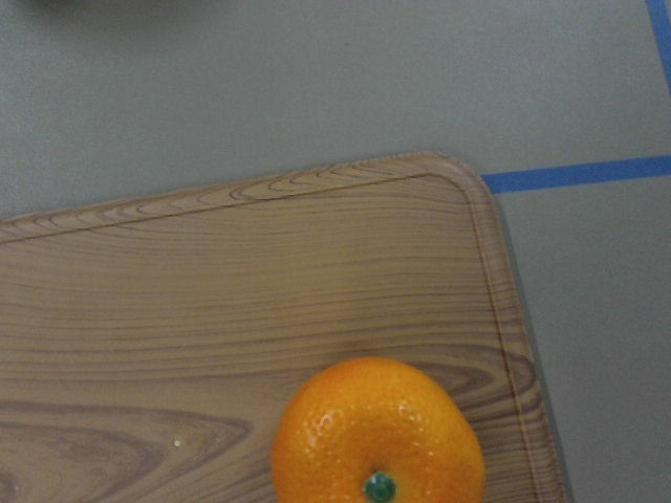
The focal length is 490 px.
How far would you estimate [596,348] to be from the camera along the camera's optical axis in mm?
216

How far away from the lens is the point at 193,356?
8.09 inches

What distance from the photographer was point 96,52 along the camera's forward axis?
249 mm

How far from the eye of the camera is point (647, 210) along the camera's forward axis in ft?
0.752

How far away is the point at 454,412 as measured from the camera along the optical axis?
0.529ft

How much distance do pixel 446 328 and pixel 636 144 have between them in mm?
134

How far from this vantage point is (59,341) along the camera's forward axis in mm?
206

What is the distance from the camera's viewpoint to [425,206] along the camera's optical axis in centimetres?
22.0

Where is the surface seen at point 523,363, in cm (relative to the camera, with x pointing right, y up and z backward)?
(8.0, -4.7, -20.9)

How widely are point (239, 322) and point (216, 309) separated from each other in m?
0.011

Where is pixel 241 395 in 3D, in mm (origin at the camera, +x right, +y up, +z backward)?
(-39, -59, -203)

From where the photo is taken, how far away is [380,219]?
8.60 inches

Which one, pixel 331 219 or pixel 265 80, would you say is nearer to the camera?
pixel 331 219

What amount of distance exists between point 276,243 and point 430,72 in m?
0.117

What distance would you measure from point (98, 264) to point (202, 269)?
0.151ft

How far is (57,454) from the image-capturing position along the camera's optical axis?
19.7cm

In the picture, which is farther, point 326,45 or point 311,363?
point 326,45

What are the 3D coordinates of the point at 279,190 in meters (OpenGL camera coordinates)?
(-0.026, 0.029, -0.221)

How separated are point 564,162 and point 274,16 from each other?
0.537ft

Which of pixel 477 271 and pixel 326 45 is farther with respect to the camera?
pixel 326 45

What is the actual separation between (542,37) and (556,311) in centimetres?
14.1
